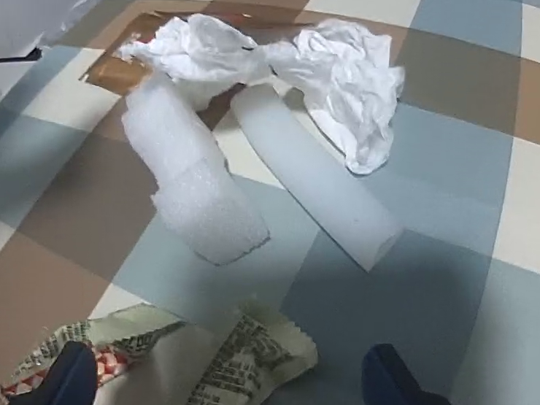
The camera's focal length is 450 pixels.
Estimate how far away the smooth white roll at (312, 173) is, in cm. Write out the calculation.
Real size ~ 2.2 cm
Edge pixels: (290, 194), (333, 154)
Apparent size = sqrt((333 - 290)**2 + (194 - 154)**2) = 59 px
Distance from the camera = focal length * real size / apparent size = 450 * 2.2 / 59 = 16.8 cm
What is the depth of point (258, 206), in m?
0.170
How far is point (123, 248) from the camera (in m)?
0.172
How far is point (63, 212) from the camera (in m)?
0.189
